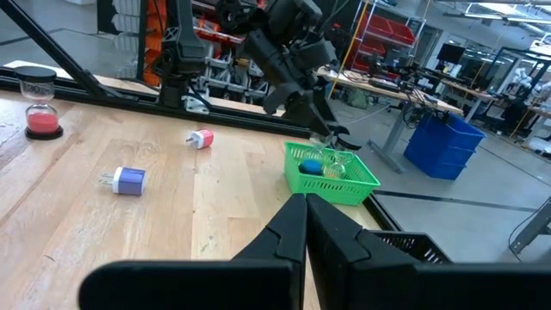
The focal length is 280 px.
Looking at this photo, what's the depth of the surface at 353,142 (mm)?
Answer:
About 517 millimetres
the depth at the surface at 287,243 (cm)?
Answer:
About 6.6 centimetres
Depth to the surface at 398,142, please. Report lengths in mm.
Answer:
About 3577 millimetres
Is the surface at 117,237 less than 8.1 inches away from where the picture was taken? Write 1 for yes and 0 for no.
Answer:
0
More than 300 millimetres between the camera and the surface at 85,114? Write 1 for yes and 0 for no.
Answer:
1
